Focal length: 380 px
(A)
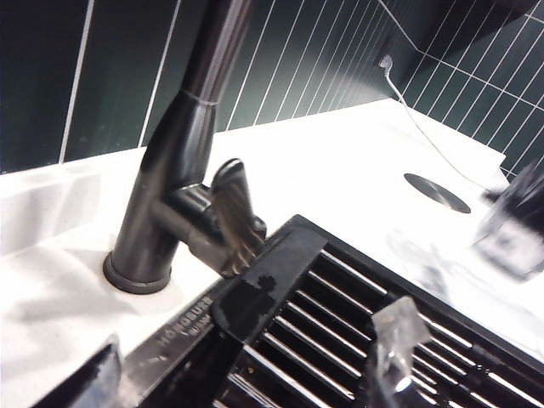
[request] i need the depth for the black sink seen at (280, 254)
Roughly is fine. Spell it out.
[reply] Thirty-eight centimetres.
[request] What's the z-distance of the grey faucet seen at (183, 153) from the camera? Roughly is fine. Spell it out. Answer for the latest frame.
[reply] Twenty-three centimetres.
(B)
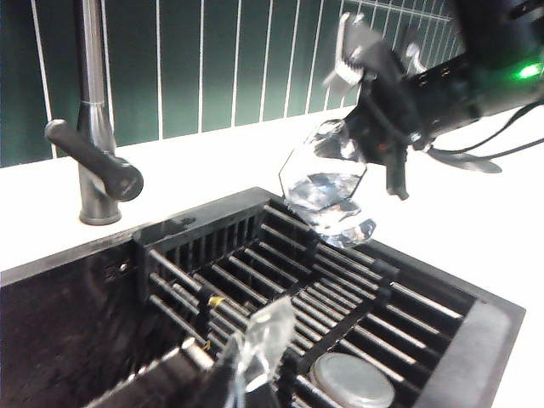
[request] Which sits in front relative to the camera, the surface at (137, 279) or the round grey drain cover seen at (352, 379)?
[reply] The round grey drain cover seen at (352, 379).
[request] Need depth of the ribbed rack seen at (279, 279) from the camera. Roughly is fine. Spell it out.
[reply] Fifty-three centimetres.
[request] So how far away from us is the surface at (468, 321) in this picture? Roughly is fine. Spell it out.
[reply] Thirty-eight centimetres.
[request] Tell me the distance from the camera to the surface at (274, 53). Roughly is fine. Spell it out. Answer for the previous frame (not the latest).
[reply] Forty-eight centimetres.
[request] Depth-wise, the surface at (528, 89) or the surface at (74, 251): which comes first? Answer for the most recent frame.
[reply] The surface at (528, 89).
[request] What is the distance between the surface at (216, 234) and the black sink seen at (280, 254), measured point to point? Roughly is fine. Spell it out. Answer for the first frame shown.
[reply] Seventeen centimetres.
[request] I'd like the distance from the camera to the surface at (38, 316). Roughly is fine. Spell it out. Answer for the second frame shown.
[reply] Thirty-eight centimetres.
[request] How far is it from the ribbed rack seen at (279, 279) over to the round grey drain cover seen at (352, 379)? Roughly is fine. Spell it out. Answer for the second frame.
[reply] Nineteen centimetres.
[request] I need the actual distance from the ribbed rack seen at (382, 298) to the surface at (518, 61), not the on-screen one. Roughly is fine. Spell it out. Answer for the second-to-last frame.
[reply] One hundred seventy-four centimetres.
